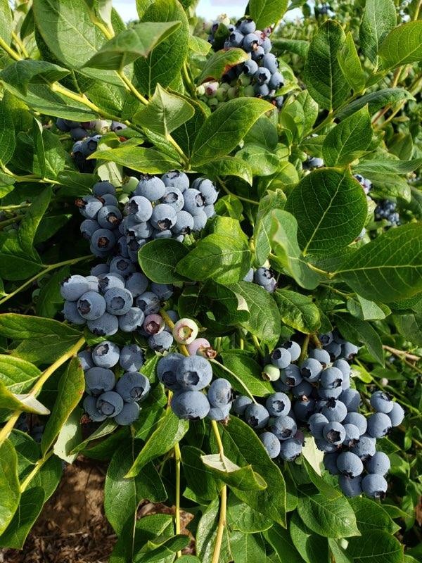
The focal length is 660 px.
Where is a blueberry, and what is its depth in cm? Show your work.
Pixel: (190, 405)
Opposite edges: (171, 403), (209, 407)
Size in pixels = sqrt((209 - 171)**2 + (407 - 403)**2) = 38 px
True size ~ 1.6 cm
Depth = focal length * true size / size in pixels = 660 * 1.6 / 38 = 27.8 cm
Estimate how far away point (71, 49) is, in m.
0.278
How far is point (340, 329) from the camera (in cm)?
36.4
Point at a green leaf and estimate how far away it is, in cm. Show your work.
Pixel: (259, 464)
Opposite edges: (231, 419), (283, 524)
Size in pixels = sqrt((283 - 231)**2 + (524 - 419)**2) = 117 px
True size ~ 5.4 cm
Depth = focal length * true size / size in pixels = 660 * 5.4 / 117 = 30.5 cm
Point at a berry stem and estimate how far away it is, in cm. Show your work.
Pixel: (178, 492)
Opposite edges: (178, 443), (178, 557)
Size in pixels = 557 - 443 = 114 px
True size ~ 5.8 cm
Depth = focal length * true size / size in pixels = 660 * 5.8 / 114 = 33.6 cm
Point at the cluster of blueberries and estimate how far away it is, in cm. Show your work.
Pixel: (324, 414)
Opposite edges: (271, 362), (386, 481)
Size in pixels = sqrt((386 - 271)**2 + (481 - 362)**2) = 165 px
True size ~ 8.3 cm
Depth = focal length * true size / size in pixels = 660 * 8.3 / 165 = 33.2 cm
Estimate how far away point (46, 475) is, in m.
0.325
